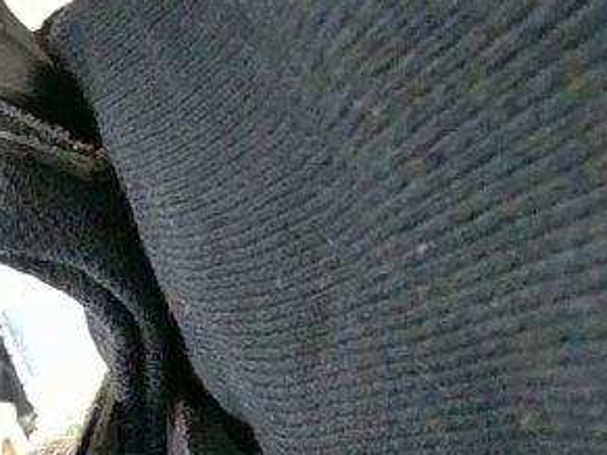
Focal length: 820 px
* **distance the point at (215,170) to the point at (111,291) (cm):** 3.4
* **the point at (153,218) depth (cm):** 10.7
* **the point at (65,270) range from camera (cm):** 11.5
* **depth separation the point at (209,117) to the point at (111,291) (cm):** 2.6
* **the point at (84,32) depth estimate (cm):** 10.6
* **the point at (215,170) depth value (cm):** 9.3
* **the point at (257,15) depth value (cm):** 7.8
